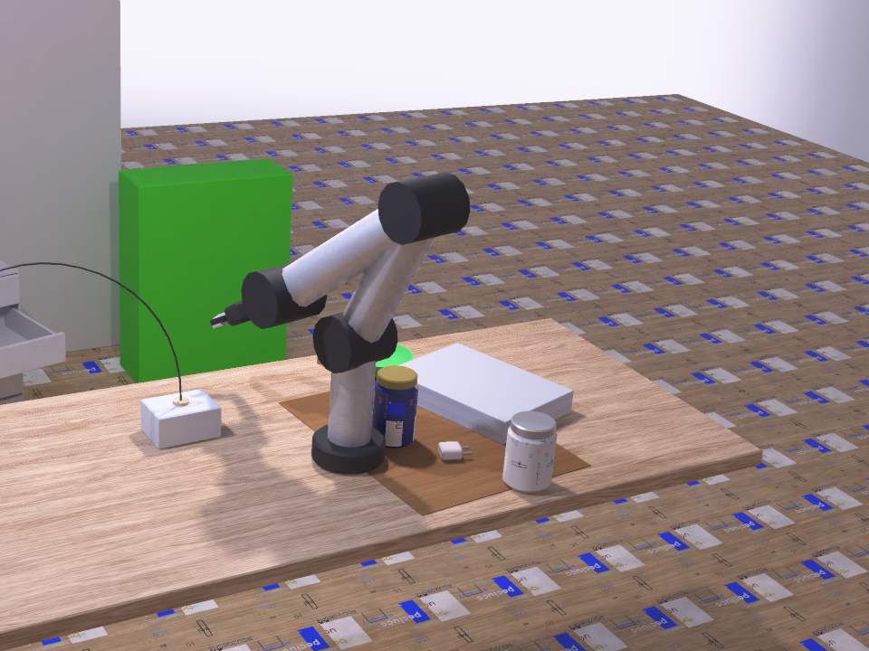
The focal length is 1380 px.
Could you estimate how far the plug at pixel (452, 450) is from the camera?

2.09 metres.

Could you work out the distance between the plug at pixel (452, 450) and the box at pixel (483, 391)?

0.18 metres.

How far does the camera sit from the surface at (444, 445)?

2.10 metres.

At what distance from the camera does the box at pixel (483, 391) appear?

2.24 metres.

